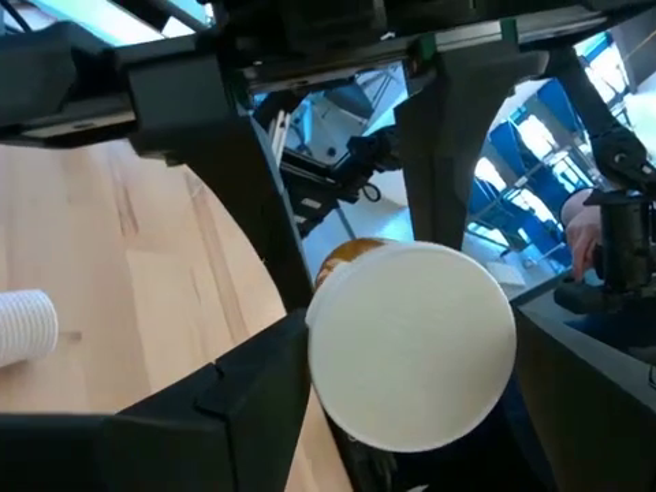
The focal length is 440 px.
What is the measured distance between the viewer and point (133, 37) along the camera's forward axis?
728 millimetres

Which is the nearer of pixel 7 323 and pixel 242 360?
pixel 242 360

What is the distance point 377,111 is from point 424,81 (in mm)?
3123

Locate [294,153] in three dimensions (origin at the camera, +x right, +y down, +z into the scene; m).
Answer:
(-0.058, -0.163, 0.792)

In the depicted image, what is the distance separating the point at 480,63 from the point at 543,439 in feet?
0.309

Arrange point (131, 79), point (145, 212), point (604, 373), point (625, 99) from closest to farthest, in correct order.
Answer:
point (604, 373)
point (131, 79)
point (145, 212)
point (625, 99)

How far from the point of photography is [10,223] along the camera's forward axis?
0.387 metres

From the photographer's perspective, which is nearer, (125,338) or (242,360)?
(242,360)

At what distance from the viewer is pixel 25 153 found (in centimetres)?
44.5

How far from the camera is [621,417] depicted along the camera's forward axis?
61 mm

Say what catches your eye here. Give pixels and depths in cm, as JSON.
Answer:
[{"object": "white cap", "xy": [410, 342], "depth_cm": 9.1}]

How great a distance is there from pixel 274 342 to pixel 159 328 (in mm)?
368

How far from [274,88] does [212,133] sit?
3.2cm

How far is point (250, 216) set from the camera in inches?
5.20

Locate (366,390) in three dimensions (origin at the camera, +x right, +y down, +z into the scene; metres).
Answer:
(0.008, 0.030, 0.092)

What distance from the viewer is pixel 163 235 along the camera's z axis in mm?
496

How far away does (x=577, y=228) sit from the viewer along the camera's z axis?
1.932 feet

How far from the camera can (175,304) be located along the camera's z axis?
0.448m
